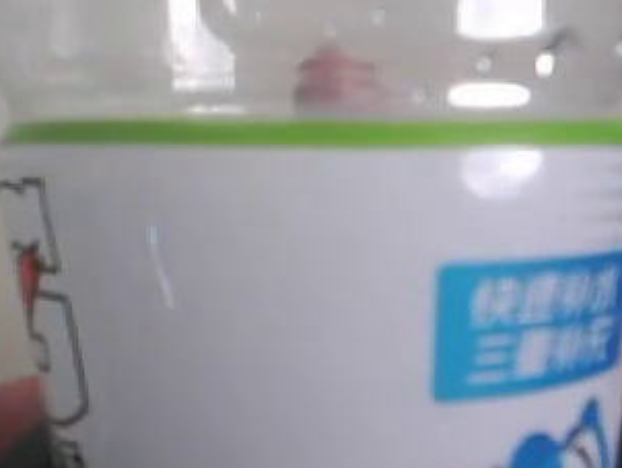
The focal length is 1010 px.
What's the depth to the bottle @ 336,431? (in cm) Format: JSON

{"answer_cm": 7.2}

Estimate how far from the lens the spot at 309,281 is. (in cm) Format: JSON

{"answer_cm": 6.9}

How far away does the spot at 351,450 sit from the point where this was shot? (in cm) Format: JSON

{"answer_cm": 7.2}

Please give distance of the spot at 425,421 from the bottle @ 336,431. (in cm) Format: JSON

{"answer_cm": 0.6}

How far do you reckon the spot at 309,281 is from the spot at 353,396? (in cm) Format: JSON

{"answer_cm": 0.9}

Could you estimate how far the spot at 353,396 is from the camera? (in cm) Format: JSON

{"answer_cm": 7.1}

